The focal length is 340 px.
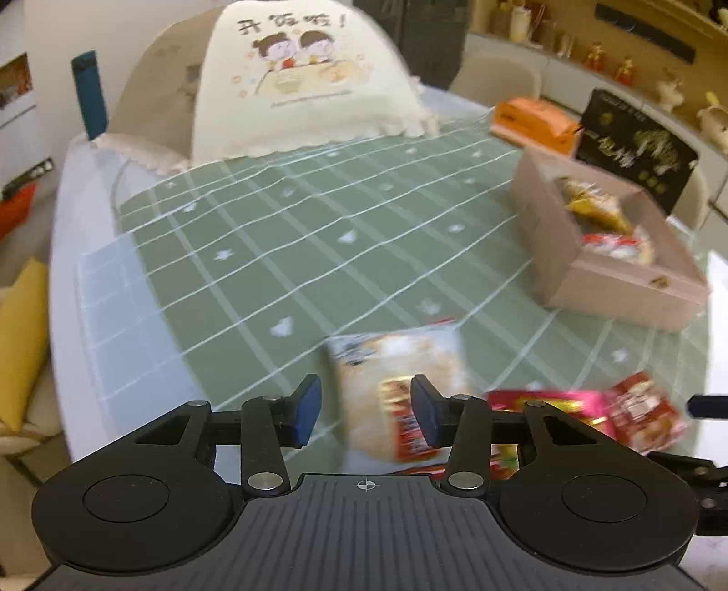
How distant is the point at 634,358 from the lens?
228mm

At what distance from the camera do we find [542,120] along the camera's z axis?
17.94 inches

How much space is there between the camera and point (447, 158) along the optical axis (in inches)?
17.04

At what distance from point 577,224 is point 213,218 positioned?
0.379 metres

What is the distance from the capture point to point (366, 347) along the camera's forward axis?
20.8 cm

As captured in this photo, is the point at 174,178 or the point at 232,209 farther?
the point at 174,178

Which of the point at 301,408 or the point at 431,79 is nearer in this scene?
the point at 301,408

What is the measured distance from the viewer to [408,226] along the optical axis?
0.317 m

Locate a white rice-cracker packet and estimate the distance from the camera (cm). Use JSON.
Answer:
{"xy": [396, 387], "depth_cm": 18.9}

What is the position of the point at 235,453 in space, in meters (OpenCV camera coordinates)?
(-0.072, 0.086, 0.167)

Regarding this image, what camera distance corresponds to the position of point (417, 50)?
139.3cm

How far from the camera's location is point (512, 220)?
13.50 inches

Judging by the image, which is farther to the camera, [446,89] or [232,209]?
[446,89]

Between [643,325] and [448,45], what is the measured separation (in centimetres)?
160.5

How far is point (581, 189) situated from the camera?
1.038 feet

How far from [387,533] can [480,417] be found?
0.158 feet

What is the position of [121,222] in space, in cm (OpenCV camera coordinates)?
(-27.3, -8.7, 30.4)

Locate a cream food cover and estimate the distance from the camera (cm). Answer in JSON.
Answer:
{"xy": [300, 82], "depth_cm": 40.3}

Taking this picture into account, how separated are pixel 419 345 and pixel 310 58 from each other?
43.9cm
